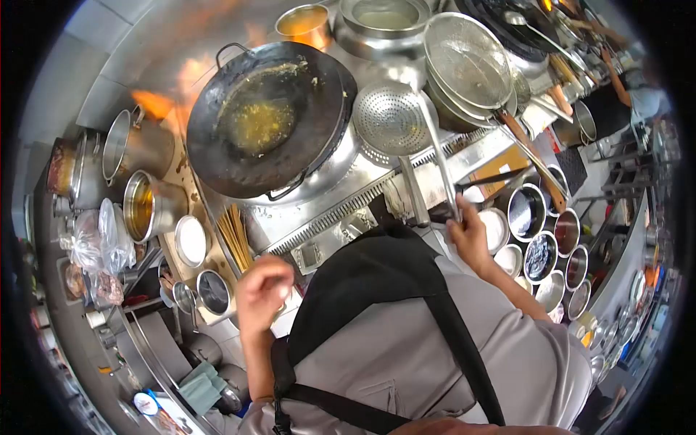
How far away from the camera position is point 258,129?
55.7 cm

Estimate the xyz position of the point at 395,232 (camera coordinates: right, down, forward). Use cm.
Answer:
(12.4, 3.8, 56.5)

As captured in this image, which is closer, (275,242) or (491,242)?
(491,242)

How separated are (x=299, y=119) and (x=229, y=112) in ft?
0.759

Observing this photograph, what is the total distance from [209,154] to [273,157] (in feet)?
0.591

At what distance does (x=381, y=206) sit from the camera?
58.2 centimetres

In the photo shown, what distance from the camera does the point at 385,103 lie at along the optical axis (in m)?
0.593

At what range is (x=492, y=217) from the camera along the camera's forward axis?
0.516 m

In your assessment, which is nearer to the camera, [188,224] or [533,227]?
[533,227]

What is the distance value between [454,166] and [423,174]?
12.8 cm

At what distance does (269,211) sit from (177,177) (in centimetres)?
44.8

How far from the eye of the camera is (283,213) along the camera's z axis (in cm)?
68.1

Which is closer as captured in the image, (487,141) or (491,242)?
(491,242)

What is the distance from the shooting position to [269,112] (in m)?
0.553

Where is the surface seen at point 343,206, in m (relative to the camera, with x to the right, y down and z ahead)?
(-0.014, -0.034, 0.662)

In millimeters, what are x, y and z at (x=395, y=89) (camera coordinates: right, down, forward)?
(142, -381, 569)

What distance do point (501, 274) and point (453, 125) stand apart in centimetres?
44.2

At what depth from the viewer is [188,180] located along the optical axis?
65.2 cm

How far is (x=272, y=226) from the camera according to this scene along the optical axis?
0.684 meters

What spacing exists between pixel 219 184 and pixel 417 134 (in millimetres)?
571

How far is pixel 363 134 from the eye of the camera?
0.576m
